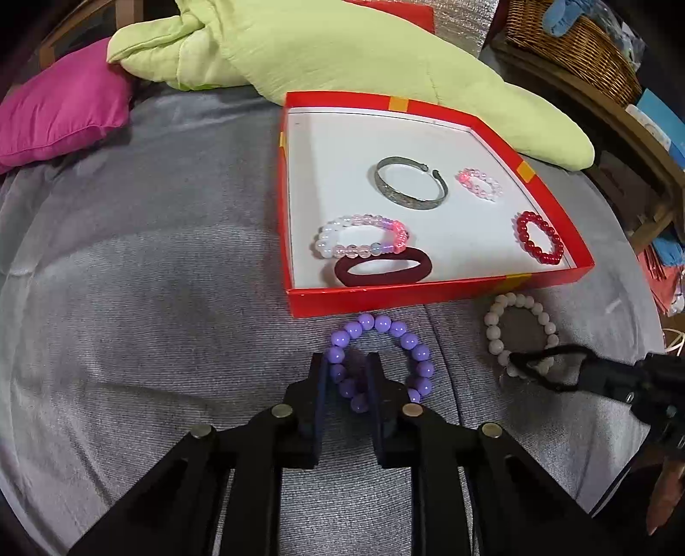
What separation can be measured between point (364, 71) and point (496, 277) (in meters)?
0.278

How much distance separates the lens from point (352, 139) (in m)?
0.226

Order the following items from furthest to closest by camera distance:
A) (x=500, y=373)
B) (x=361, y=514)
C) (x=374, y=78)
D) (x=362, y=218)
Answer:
(x=374, y=78), (x=362, y=218), (x=500, y=373), (x=361, y=514)

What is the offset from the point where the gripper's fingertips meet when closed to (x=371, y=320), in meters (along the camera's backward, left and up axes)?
(-0.006, -0.016, 0.021)

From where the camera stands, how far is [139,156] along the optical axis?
21.4 cm

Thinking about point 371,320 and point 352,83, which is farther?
point 352,83

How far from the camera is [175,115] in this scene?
0.248 metres

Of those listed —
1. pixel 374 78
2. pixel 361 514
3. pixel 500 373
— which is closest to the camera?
pixel 361 514

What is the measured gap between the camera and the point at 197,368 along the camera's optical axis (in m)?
0.114

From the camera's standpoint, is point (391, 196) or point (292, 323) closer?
point (292, 323)

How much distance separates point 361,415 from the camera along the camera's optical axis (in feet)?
0.373

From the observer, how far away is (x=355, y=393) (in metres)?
0.117

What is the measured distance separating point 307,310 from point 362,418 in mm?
59

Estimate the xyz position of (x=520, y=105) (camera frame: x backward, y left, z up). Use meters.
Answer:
(-0.257, -0.277, 0.293)

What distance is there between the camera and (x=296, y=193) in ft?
0.591

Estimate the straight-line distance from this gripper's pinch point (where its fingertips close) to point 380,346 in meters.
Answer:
0.022

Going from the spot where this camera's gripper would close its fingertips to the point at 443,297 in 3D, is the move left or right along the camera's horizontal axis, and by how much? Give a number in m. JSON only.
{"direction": "right", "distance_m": 0.059}

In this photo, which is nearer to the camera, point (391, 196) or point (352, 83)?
point (391, 196)

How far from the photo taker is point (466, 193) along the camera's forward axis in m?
0.203

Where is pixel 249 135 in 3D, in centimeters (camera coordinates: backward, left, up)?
(-22.5, 9.6, 16.4)

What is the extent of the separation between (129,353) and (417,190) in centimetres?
23.2

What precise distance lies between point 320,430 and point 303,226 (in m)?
0.125

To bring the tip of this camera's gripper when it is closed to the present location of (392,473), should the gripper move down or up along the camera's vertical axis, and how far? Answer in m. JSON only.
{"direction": "down", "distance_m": 0.049}

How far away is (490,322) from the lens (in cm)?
14.2

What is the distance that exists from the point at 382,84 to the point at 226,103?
20.5 cm

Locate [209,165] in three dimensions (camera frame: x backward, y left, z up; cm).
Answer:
(-19.5, 11.9, 11.6)

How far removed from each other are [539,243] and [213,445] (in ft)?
0.873
